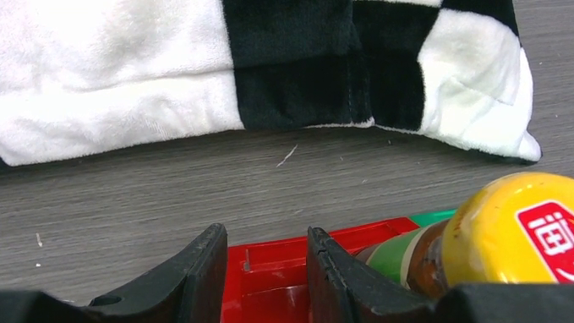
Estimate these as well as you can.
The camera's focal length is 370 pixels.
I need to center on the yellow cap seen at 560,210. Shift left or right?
Right.
